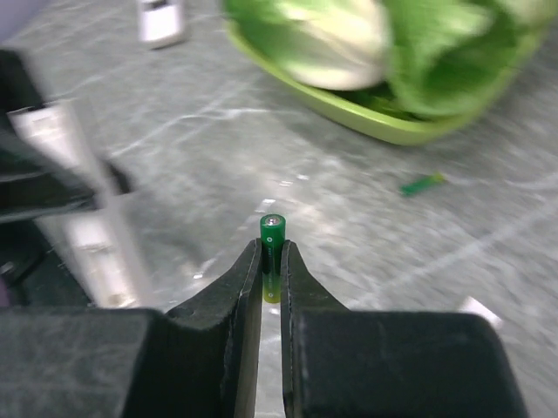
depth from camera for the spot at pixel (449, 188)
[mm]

Approximately 342 mm.

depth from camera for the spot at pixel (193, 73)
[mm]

Approximately 443 mm.

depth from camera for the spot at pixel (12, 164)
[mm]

Approximately 197 mm.

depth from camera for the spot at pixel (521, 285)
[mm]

Approximately 305 mm.

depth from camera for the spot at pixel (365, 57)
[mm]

Approximately 270 mm.

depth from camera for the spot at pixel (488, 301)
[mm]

Approximately 305 mm.

